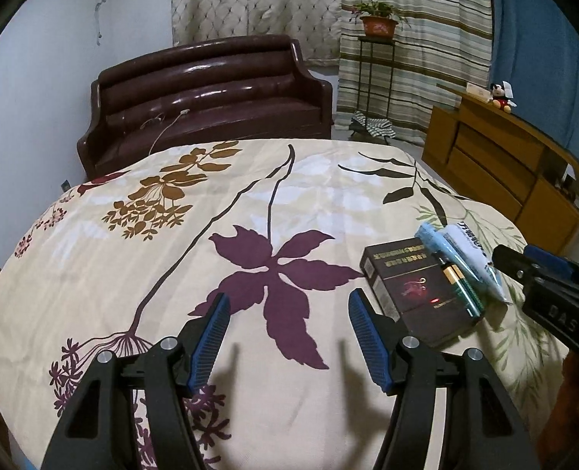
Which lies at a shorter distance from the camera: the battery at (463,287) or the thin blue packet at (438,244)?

the battery

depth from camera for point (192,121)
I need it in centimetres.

142 centimetres

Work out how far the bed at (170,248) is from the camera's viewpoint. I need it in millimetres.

203 millimetres

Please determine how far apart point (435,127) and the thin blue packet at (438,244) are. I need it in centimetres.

175 centimetres

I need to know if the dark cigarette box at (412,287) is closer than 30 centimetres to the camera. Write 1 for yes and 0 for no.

1

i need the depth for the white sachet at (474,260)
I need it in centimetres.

16 centimetres

